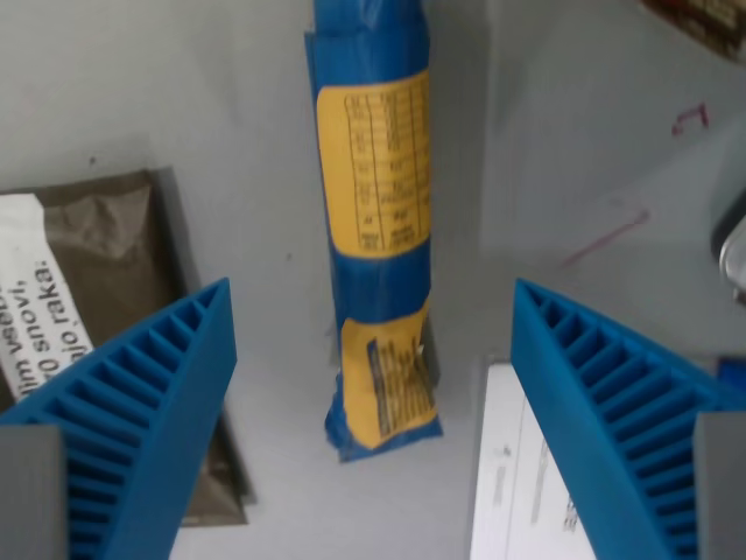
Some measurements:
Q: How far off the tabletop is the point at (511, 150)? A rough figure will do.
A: about 0 inches
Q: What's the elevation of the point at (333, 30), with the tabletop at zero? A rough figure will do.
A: about 1 inch
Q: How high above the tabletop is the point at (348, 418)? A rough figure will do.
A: about 1 inch
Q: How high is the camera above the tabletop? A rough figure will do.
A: about 9 inches
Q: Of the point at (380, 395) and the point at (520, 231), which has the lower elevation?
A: the point at (520, 231)
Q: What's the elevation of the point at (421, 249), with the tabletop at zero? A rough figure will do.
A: about 1 inch
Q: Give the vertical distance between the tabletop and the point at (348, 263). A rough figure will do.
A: about 1 inch
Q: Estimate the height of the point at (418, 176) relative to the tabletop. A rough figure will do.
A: about 1 inch
